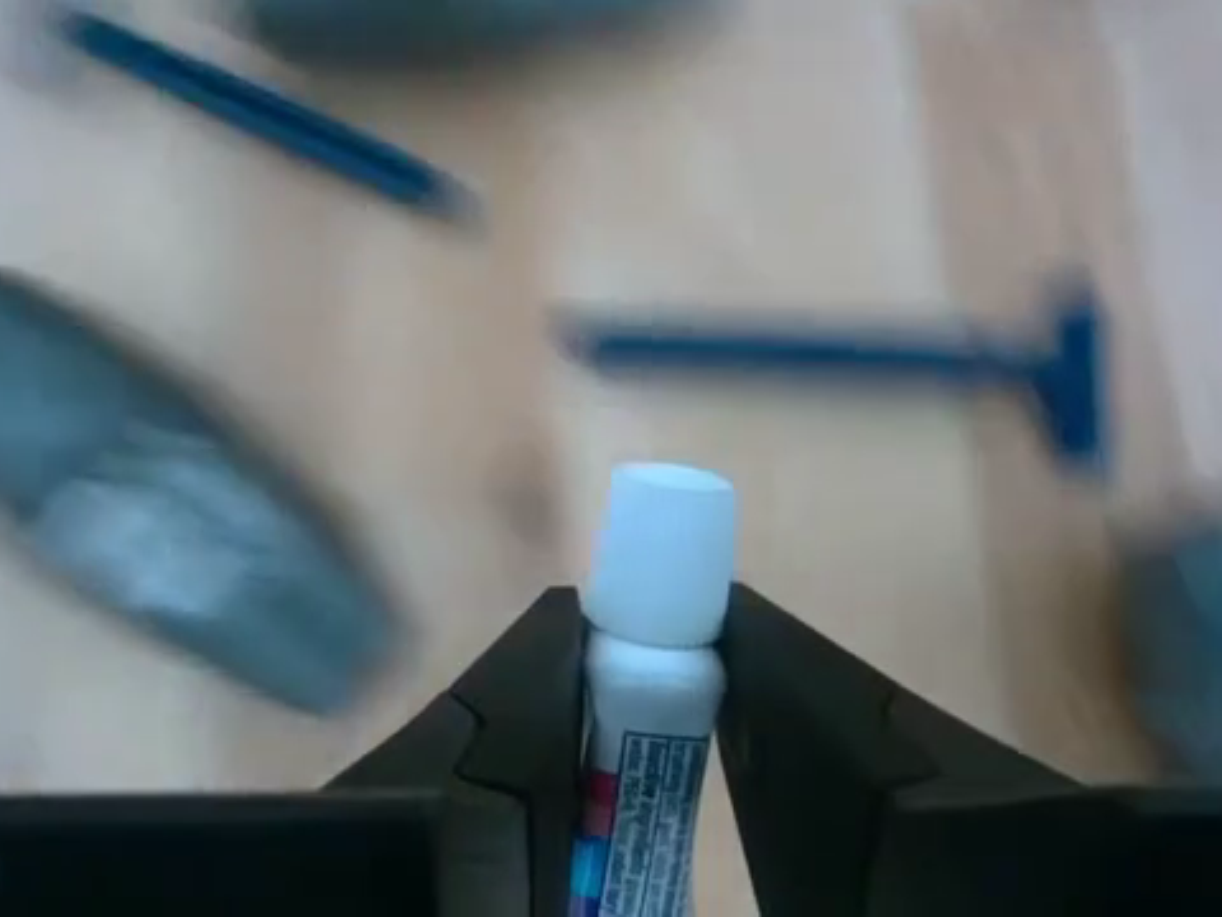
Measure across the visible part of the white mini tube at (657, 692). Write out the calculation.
Real span ≈ 1.4 cm
Edges: (588, 687), (720, 698)
Span in pixels = √((720 − 588)² + (698 − 687)²) = 132 px
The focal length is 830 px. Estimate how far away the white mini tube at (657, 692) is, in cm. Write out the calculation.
Depth = focal length × real span ÷ span in pixels = 830 × 1.4 ÷ 132 = 8.8 cm
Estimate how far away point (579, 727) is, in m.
0.089
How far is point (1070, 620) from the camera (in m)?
0.170
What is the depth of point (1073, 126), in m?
0.192
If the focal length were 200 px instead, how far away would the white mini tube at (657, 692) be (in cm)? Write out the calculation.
Depth = focal length × real span ÷ span in pixels = 200 × 1.4 ÷ 132 = 2.1 cm
